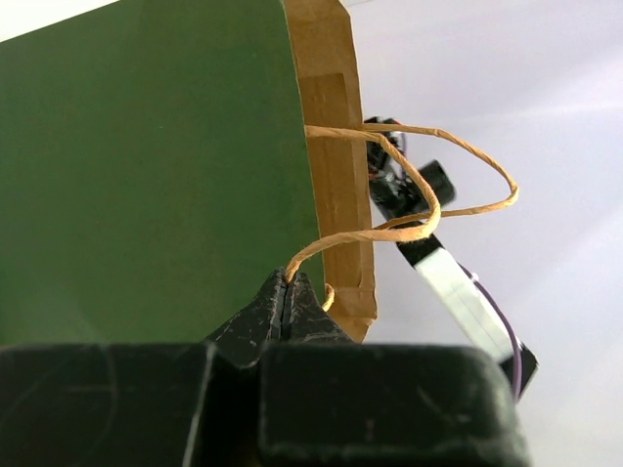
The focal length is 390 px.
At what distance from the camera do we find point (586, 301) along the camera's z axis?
0.707 metres

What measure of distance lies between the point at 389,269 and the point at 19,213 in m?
0.706

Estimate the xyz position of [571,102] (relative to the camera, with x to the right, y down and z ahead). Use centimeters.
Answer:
(44.5, -22.5, 66.0)

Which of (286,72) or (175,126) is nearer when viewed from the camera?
(286,72)

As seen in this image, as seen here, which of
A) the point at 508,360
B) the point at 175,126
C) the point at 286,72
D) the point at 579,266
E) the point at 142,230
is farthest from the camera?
the point at 579,266

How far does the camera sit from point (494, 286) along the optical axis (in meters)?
0.762

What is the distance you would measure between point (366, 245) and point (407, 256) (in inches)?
13.75

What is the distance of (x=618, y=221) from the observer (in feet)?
2.184

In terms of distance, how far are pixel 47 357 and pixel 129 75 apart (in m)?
0.180

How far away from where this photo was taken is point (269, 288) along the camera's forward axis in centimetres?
12.1

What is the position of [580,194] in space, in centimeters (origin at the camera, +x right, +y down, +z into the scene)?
(47.4, -6.8, 67.9)

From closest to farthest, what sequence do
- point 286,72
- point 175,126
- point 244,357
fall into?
1. point 244,357
2. point 286,72
3. point 175,126

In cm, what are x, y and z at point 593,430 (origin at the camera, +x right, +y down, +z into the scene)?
(54.5, 38.1, 74.2)

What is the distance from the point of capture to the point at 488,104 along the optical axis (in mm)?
707

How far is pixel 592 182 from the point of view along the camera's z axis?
0.669 meters

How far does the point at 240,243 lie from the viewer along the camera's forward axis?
0.180m

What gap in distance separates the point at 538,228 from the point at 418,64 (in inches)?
15.03

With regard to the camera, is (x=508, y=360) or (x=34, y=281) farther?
(x=508, y=360)

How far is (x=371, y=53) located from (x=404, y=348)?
82.7 cm

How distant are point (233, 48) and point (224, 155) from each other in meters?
0.045

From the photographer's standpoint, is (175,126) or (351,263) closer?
(175,126)

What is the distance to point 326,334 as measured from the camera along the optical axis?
0.277 feet

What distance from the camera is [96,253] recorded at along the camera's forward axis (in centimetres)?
21.2
